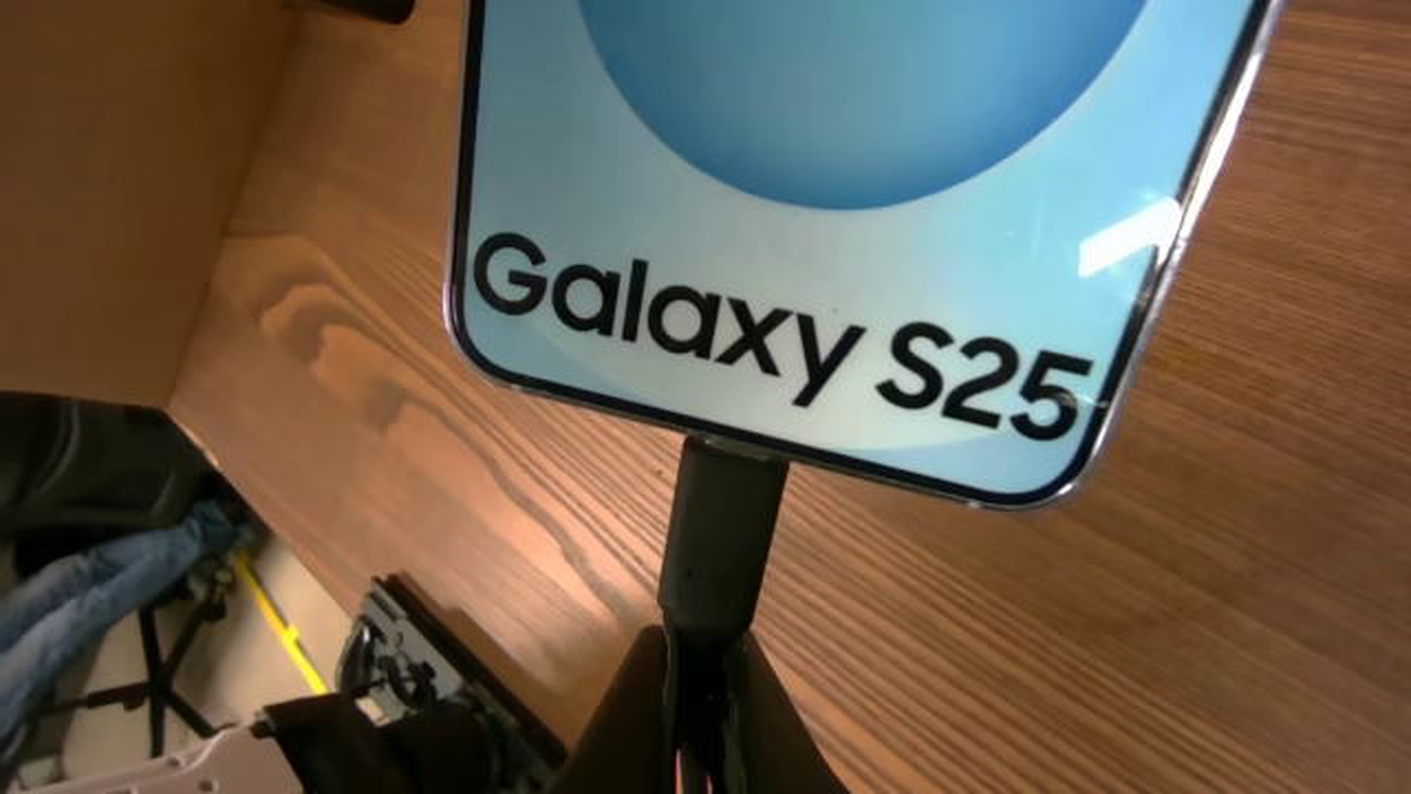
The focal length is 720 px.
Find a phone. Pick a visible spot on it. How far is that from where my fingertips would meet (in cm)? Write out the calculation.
Where the fingertips would meet: at (696, 658), depth: about 9.5 cm
Phone: at (825, 208), depth: about 6.8 cm
Ahead = object depth - fingertip depth = 6.8 - 9.5 = -2.7 cm
Right of the fingertips: about 1.2 cm
Down from the fingertips: about -5.3 cm
Straight-line distance = sqrt(ahead^2 + right^2 + down^2) = sqrt((-2.7)^2 + 1.2^2 + (-5.3)^2) = 6.1 cm
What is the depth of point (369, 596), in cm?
52.8
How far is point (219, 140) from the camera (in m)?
0.69
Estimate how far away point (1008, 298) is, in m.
0.07
